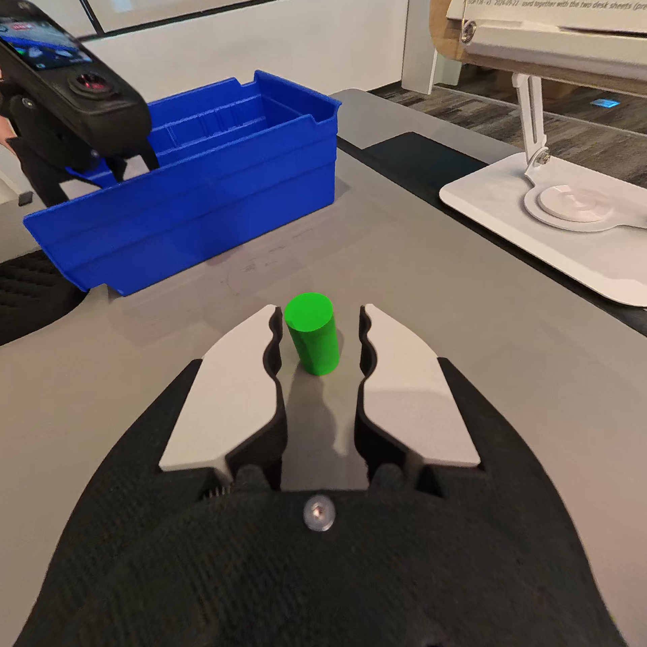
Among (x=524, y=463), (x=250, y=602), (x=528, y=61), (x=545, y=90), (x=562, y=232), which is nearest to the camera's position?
(x=250, y=602)

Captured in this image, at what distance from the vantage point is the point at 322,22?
222.1 centimetres

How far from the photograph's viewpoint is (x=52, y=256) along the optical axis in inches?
8.80

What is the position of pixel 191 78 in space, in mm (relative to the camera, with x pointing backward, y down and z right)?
(-2058, -1858, -998)

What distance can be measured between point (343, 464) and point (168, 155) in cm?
44.5

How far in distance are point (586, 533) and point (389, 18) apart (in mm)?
3656

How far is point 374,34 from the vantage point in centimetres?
244.1

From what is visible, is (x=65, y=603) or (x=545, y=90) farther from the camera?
(x=545, y=90)

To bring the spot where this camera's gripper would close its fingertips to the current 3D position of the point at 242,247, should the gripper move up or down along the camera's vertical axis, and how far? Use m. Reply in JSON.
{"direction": "up", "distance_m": 0.081}

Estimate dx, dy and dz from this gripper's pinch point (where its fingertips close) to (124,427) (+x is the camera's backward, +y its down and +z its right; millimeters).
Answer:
(-56, 84, -146)

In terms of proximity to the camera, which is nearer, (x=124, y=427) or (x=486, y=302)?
(x=124, y=427)

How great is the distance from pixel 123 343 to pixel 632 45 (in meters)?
0.396

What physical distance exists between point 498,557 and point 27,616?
0.242 metres

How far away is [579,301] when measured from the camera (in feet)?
0.719

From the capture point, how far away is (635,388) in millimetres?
176

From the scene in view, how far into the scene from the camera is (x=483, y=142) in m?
0.393

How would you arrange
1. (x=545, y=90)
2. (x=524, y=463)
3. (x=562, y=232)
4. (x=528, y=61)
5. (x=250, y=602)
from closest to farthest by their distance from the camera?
(x=250, y=602) < (x=524, y=463) < (x=528, y=61) < (x=562, y=232) < (x=545, y=90)

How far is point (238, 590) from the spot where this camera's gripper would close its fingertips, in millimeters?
115

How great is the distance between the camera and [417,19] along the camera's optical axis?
240.8 cm

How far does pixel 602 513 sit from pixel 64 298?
0.451 metres

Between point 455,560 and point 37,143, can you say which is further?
point 37,143

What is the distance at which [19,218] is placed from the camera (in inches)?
16.61

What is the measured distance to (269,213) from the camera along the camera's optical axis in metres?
0.306

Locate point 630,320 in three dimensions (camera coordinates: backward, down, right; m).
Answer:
(-0.205, -0.002, 0.232)

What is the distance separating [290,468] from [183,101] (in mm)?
451

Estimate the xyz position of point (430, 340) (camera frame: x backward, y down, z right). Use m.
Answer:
(-0.214, 0.014, 0.084)

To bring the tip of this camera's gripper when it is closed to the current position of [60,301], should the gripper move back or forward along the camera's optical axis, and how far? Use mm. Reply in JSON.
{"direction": "forward", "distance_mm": 131}
